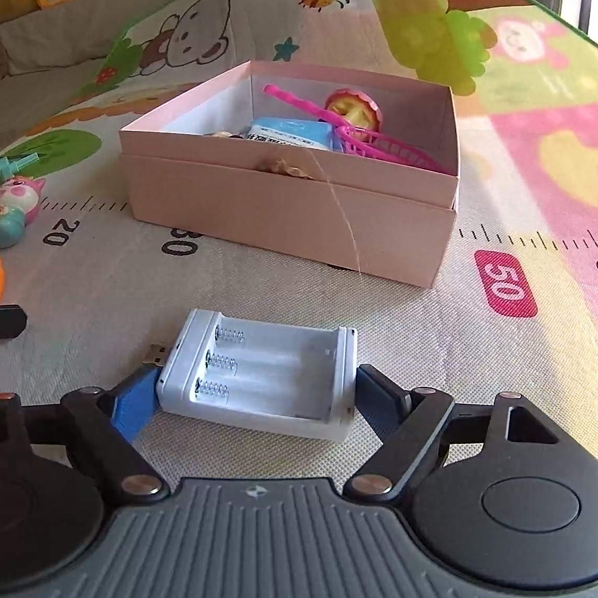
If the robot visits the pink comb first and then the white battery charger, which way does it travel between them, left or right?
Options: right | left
left
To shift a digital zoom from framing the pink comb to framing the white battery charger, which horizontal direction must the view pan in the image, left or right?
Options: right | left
left
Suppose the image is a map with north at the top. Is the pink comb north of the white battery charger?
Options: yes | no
yes
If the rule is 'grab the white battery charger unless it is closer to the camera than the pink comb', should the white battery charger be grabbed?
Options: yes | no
no
